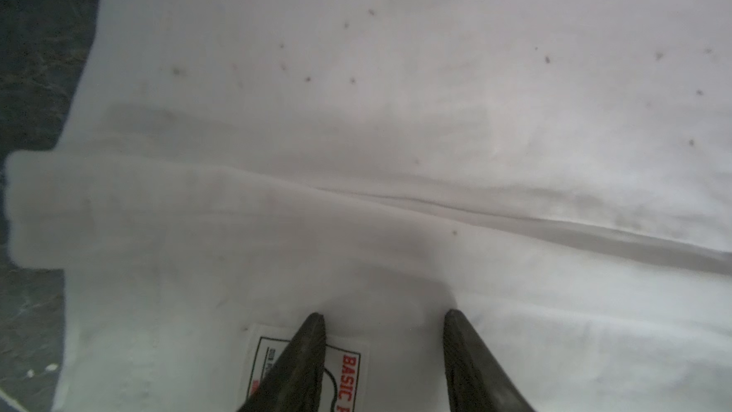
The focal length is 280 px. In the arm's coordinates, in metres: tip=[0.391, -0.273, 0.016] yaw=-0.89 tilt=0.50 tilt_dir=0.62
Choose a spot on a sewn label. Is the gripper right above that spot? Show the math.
Sewn label: at (352, 368)
Spot straight below the gripper: (380, 330)
Error right in the image: about -0.010 m
Error up in the image: about -0.012 m
Image right, in the arm's axes = (cos(yaw), sin(yaw)) = (cos(-0.89), sin(-0.89)) = (0.629, -0.777)
Image up, in the arm's axes = (-sin(yaw), cos(yaw)) = (0.777, 0.629)
Move = error right * image right + error up * image up = -0.010 * (0.629, -0.777) + (-0.012) * (0.777, 0.629) = (-0.016, 0.000) m
Target = tip + move = (0.391, -0.273) + (-0.016, 0.000) = (0.375, -0.273) m
Length of the move = sqrt((-0.016)^2 + 0.000^2) = 0.016 m
Lined up (within 0.02 m)? 0.016 < 0.02, so yes
